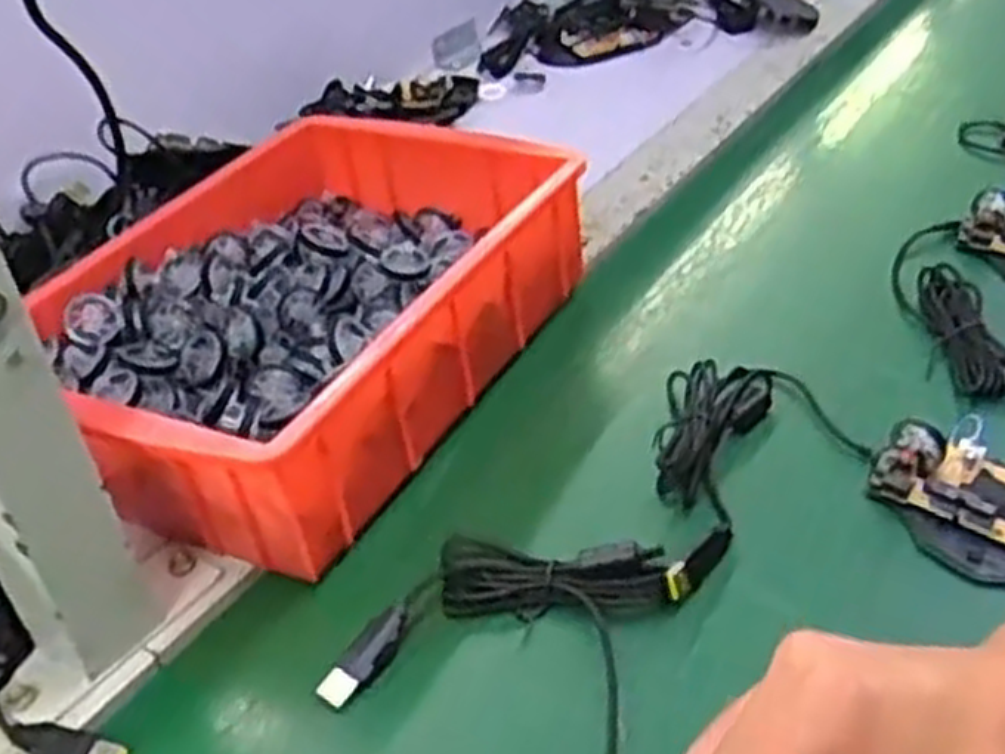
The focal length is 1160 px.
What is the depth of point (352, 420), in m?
0.58
